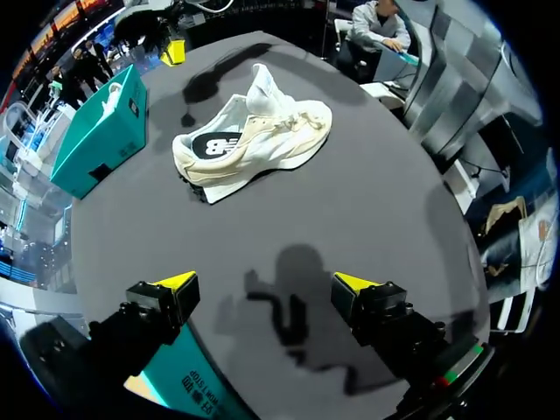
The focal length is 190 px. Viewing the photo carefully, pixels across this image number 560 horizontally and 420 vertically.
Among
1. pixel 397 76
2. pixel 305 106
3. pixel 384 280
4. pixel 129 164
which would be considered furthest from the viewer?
pixel 397 76

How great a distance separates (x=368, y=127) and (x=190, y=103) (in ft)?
1.500

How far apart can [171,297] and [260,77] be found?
0.232 meters

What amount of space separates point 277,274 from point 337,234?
10.9cm

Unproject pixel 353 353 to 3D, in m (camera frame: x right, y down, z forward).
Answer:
(0.124, 0.226, 0.207)

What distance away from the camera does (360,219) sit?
282 mm

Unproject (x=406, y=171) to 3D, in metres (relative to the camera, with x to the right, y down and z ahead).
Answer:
(0.277, -0.081, 0.310)

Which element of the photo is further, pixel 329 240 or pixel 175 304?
pixel 329 240

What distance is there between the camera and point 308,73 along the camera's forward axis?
17.13 inches

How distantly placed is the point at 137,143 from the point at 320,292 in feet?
1.635

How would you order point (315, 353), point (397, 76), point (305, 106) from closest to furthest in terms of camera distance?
point (315, 353), point (305, 106), point (397, 76)

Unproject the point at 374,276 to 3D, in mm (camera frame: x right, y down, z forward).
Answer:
(159, 105, 249)

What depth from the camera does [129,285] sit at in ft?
0.823

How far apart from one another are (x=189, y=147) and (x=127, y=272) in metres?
0.270

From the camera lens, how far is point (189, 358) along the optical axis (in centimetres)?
19.3

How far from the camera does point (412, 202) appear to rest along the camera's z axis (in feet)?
0.940

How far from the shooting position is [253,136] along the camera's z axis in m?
0.230

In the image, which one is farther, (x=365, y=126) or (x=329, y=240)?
(x=365, y=126)

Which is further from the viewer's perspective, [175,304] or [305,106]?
[305,106]

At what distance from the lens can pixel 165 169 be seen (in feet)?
1.091

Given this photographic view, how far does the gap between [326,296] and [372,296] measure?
0.664 ft

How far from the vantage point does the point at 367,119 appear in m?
0.360

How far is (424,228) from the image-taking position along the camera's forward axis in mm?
267
